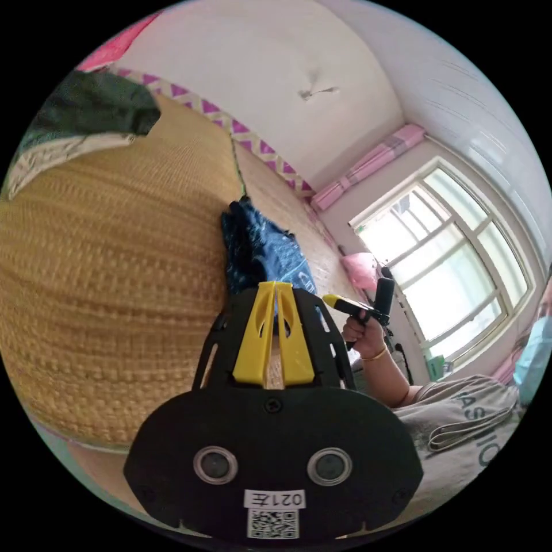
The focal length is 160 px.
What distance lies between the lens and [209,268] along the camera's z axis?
276 mm

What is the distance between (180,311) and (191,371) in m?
0.080

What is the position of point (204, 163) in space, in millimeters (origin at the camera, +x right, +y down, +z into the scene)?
(-274, -443, 480)

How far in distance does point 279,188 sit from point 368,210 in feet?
4.637

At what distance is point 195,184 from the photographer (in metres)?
0.368

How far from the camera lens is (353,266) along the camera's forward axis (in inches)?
51.67

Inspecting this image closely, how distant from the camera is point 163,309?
0.178 meters

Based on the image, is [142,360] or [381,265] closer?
[142,360]

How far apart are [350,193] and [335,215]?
0.430 meters

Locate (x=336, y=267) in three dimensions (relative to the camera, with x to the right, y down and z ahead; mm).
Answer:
(433, -104, 1145)

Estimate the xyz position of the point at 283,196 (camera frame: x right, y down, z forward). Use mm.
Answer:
(45, -657, 1175)

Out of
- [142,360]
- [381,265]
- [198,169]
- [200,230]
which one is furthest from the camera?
[381,265]

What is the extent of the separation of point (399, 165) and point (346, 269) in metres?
1.961

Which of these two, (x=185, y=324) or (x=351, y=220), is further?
(x=351, y=220)

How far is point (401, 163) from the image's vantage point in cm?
155.9

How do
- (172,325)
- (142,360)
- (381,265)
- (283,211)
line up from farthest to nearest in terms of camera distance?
1. (381,265)
2. (283,211)
3. (172,325)
4. (142,360)

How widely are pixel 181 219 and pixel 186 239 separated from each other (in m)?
0.052

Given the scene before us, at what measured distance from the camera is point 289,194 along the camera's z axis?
4.963ft

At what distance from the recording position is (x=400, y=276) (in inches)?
64.87

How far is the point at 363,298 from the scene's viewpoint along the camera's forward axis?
137.4 cm

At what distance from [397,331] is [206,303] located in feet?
6.317

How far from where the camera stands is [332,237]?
2.062 m
